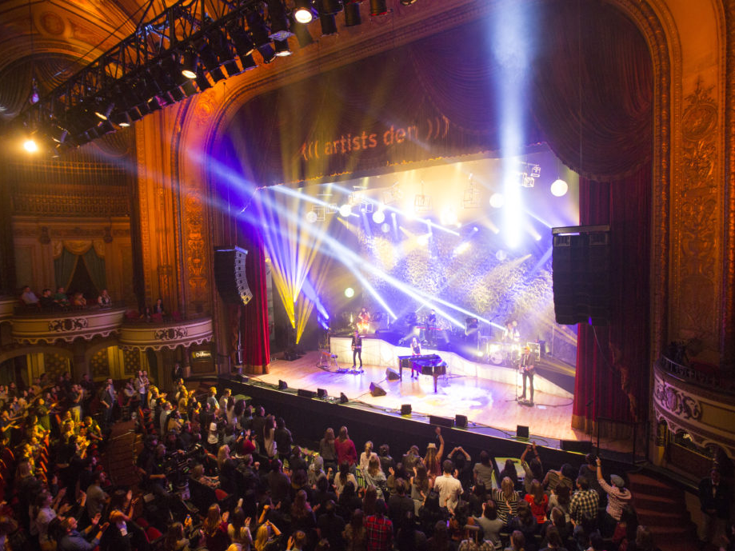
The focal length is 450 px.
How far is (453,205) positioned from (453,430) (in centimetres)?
772

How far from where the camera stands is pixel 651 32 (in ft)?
21.2

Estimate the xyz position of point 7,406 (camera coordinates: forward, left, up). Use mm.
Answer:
(8874, 7204, -2624)

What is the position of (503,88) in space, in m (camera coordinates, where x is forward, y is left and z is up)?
(7.81, -2.32, 3.20)

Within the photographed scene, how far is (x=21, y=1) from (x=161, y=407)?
9.80m

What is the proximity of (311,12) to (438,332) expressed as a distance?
10882mm

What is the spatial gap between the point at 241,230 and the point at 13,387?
6.33 m

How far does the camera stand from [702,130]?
600 cm

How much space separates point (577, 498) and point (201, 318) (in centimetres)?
978

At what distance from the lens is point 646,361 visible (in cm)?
704

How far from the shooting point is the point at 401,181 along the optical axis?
1404 cm

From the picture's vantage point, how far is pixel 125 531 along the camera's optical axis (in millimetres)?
4724

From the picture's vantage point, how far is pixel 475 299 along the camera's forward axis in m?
14.2

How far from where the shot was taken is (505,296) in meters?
13.4

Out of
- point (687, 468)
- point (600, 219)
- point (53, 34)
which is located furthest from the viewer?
point (53, 34)

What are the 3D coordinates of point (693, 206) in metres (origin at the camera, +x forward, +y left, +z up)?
(6.13, -4.32, 0.91)

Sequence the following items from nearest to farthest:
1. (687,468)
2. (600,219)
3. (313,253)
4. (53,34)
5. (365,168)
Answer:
(687,468) → (600,219) → (365,168) → (53,34) → (313,253)

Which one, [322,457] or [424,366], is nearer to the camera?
[322,457]

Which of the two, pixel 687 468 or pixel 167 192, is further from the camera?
pixel 167 192

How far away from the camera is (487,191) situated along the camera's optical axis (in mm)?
12675

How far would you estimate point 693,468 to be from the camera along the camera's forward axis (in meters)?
6.23

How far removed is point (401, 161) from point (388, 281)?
7539mm
